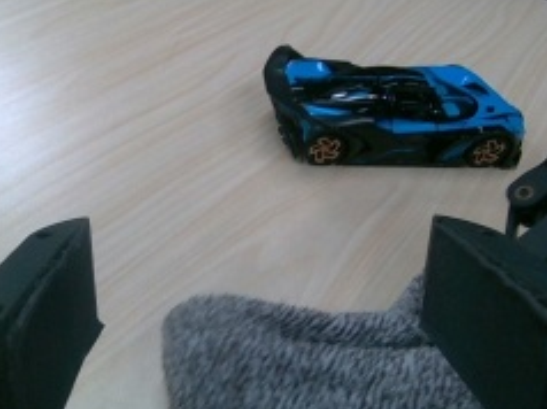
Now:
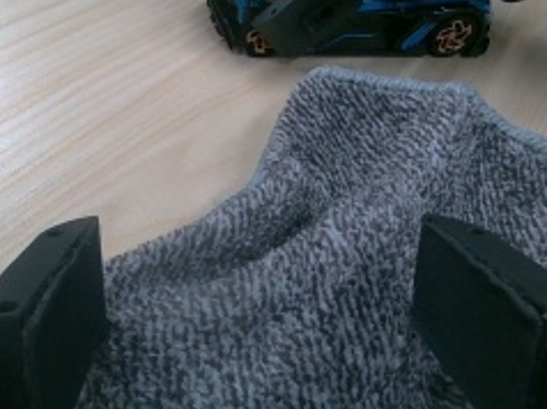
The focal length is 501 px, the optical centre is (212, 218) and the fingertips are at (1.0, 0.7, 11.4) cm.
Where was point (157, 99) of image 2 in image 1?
[234, 203]
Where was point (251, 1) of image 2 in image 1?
[315, 125]
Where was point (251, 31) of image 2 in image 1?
[313, 145]
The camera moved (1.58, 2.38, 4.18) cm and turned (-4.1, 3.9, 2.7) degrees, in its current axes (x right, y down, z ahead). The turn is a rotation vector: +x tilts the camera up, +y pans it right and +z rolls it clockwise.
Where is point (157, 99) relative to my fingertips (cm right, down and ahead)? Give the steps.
Match in image 1: (234, 203)
Lens distortion: small
Corrected for the turn = (234, 203) rotated by (4.1, -3.9, -2.7) degrees = (198, 167)
Parallax in y = 167 - 99 = 68 px
Pixels from centre = 167 - 218 = -51 px
Depth = (focal length * move down - pixels from centre * move ahead) / parallax = (501 * 2.38 - (-51) * 4.18) / 68 = (1192.38 - (-213.18)) / 68 = 1405.56 / 68 = 20.7 cm
Right of the camera = (x - centre x) * depth / focal length = (157 - 212) * 20.7 / 501 = -2.3 cm
Down from the camera = (y - centre y) * depth / focal length = (99 - 218) * 20.7 / 501 = -4.9 cm
Offset = (right, down, depth) - fingertips = (-2.3, -4.9, 20.7) - (1.0, 0.7, 11.4) = (-3.3, -5.6, 9.3) cm
Between the fingers? no
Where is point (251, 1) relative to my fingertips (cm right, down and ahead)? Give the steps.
Match in image 1: (315, 125)
Lens distortion: small
Corrected for the turn = (315, 125) rotated by (4.1, -3.9, -2.7) degrees = (276, 85)
Parallax in y = 85 - 1 = 84 px
Pixels from centre = 85 - 218 = -133 px
Depth = (focal length * move down - pixels from centre * move ahead) / parallax = (501 * 2.38 - (-133) * 4.18) / 84 = (1192.38 - (-555.94)) / 84 = 1748.32 / 84 = 20.8 cm
Right of the camera = (x - centre x) * depth / focal length = (251 - 212) * 20.8 / 501 = 1.6 cm
Down from the camera = (y - centre y) * depth / focal length = (1 - 218) * 20.8 / 501 = -9.0 cm
Offset = (right, down, depth) - fingertips = (1.6, -9.0, 20.8) - (1.0, 0.7, 11.4) = (0.6, -9.7, 9.4) cm
Between the fingers? no
